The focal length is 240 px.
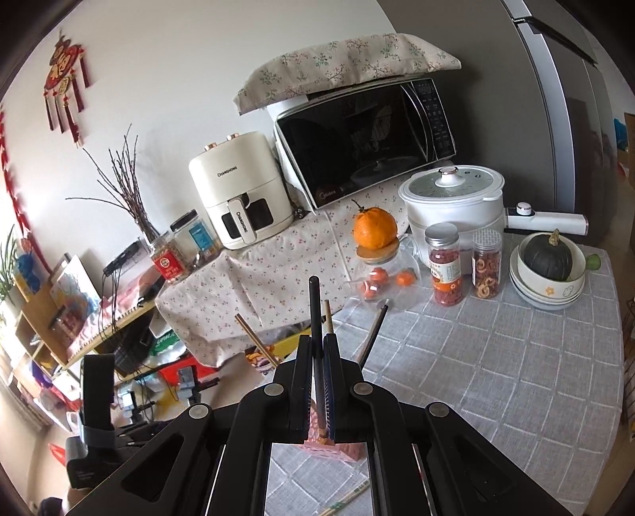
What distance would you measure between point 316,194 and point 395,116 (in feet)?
0.963

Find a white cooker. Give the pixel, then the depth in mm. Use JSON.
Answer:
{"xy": [453, 199], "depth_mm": 357}

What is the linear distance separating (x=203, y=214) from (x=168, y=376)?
2.290ft

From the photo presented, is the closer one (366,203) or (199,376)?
(366,203)

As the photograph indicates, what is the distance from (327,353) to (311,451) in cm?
26.1

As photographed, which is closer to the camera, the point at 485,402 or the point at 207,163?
the point at 485,402

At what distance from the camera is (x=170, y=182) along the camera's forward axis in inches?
28.95

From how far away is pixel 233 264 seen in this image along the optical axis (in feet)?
2.112

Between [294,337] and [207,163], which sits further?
[294,337]

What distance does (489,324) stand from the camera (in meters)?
0.340

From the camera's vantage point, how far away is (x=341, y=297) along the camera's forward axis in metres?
0.708

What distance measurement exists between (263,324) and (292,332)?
9.8cm

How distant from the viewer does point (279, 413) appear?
7.0 centimetres

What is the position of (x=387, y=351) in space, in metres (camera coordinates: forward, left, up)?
(0.397, -0.118, -0.125)

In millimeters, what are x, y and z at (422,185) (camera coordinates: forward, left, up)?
(463, -221, 202)

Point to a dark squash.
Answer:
[550,270]

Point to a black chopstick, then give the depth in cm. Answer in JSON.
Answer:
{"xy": [314, 310], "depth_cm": 13.1}

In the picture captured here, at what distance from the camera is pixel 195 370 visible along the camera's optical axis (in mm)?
778

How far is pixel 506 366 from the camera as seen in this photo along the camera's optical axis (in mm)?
270

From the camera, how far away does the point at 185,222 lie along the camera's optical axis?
1.995 ft
